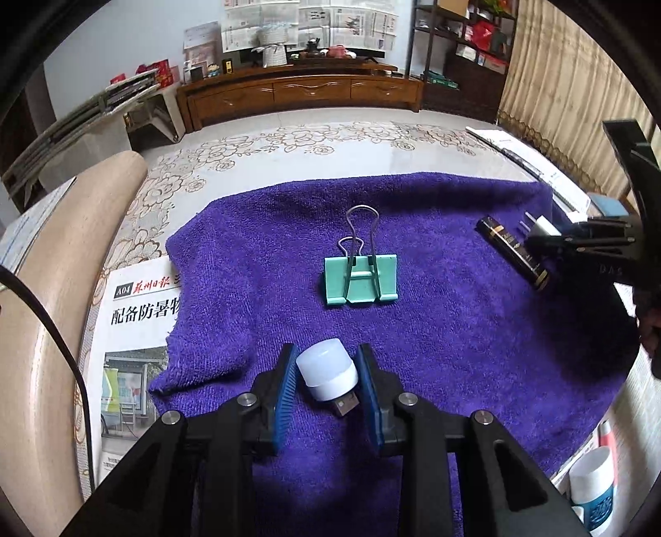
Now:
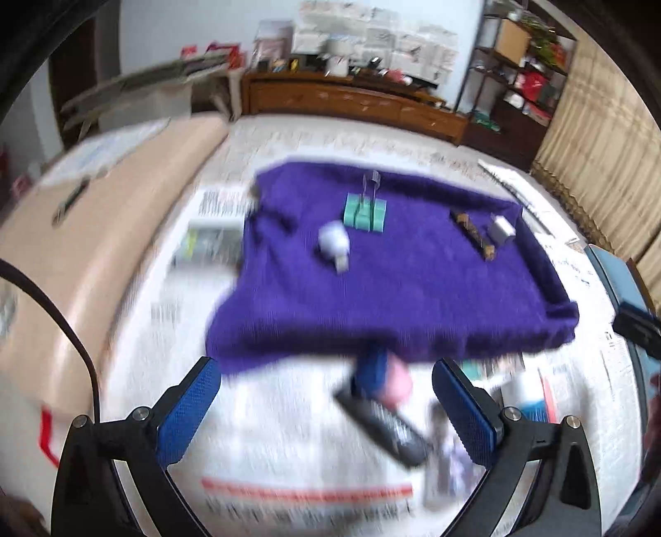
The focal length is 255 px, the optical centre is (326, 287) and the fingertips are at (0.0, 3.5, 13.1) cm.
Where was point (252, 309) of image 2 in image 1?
out of view
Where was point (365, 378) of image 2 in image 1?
out of view
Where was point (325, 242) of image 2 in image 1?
[310, 371]
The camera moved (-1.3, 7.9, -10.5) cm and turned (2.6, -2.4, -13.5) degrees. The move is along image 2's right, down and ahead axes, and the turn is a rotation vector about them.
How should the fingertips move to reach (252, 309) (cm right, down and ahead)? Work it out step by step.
Match in image 1: out of view, so can't triangulate
Estimated depth ~ 14.7 cm
Right of the camera = (x - centre x) * depth / focal length = (252 - 326) * 14.7 / 255 = -4.3 cm
Down from the camera = (y - centre y) * depth / focal length = (309 - 287) * 14.7 / 255 = 1.3 cm
Offset = (right, down, depth) - fingertips = (-4.3, 1.3, 14.7) - (0.0, 3.5, 13.1) = (-4.3, -2.2, 1.6) cm
Between the fingers? no
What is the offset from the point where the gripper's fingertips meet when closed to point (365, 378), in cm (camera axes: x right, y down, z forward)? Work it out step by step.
Match in image 1: out of view, so can't triangulate
Estimated depth ~ 14.1 cm
Right of the camera ~ 2.3 cm
Down from the camera ~ 5.3 cm
Offset = (right, down, depth) - fingertips = (2.3, 5.3, 14.1) - (0.0, 3.5, 13.1) = (2.3, 1.8, 1.0) cm
Between the fingers? no
